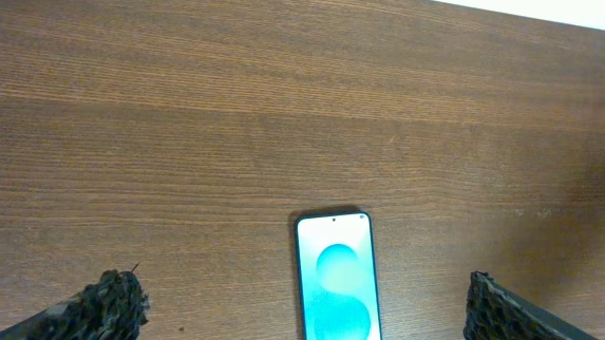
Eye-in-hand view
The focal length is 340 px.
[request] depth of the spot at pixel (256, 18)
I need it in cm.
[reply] 34 centimetres
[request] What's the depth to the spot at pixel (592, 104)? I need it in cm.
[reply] 44 centimetres
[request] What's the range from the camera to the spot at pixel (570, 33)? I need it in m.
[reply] 0.45 metres
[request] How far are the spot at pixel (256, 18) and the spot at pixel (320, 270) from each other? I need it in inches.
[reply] 10 inches
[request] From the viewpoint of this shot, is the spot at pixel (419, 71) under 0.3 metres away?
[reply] no
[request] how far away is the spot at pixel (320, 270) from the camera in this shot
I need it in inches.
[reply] 12 inches
